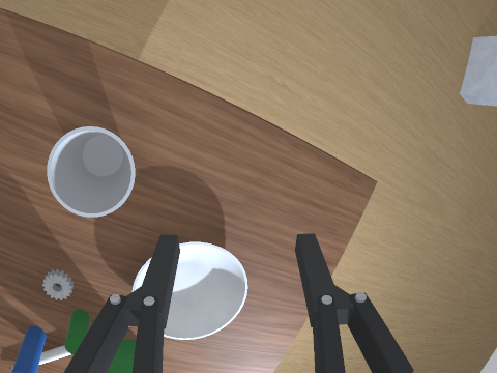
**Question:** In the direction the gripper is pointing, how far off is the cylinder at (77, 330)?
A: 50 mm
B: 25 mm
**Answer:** A

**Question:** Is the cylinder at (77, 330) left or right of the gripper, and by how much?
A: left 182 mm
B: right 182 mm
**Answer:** A

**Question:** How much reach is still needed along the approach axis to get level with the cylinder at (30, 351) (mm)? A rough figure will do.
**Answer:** 16 mm

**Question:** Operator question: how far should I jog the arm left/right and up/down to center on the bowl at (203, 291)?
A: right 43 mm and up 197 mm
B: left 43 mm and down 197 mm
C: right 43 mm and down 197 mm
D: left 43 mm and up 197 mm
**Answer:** B

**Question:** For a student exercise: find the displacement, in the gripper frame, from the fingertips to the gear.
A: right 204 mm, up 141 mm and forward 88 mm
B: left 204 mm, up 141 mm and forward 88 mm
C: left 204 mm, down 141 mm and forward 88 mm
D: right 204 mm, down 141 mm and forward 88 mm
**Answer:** C

